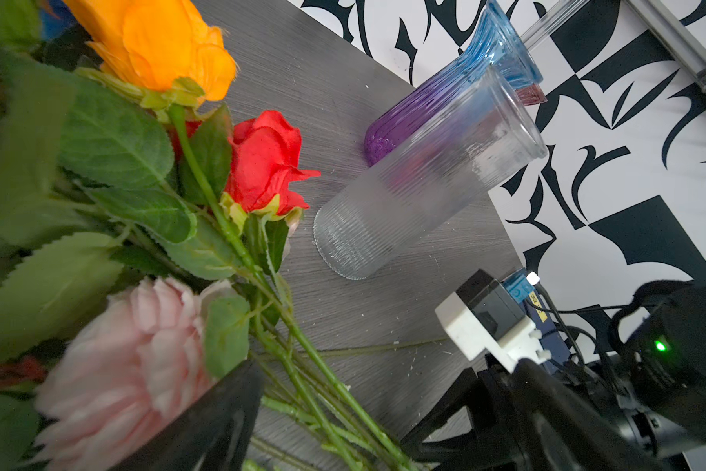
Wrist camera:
side-to-side offset of the stem @ <265, 447> from fingertips
Use a full sentence.
To line the gripper up with the stem @ <265, 447>, it needs to move 2.9 inches left.

With 6 inches more along my pointing direction, would I still be short of the red rose @ <265, 139>? (Y/N)
N

With depth held fixed, what translation aligns the gripper with the pink ruffled bloom @ <129, 375>? Use a full sentence.
Depth aside, aligning with the pink ruffled bloom @ <129, 375> needs a move of 3.4 inches left and 0.2 inches up.

how much left or right till im lined up with the red rose @ <265, 139>
Use a full sentence.
Measured sideways from the fingers, the position of the red rose @ <265, 139> is 2.3 inches left.

Tool tip moves 0.67 inches along its heading. Still short of the stem @ <265, 447> afterwards? (Y/N)
Y

